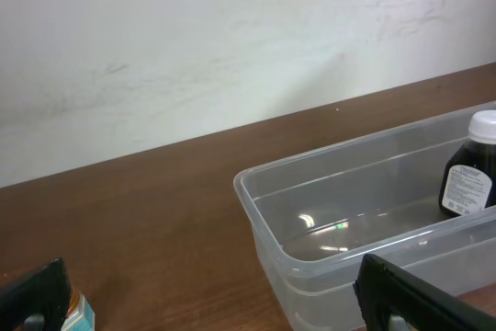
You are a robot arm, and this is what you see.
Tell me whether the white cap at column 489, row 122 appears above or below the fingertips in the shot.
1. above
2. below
1
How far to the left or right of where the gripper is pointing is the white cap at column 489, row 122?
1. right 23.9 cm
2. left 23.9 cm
1
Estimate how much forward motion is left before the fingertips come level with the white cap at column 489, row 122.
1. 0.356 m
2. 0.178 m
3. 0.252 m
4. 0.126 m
2
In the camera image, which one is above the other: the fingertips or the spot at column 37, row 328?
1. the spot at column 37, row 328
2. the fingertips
2
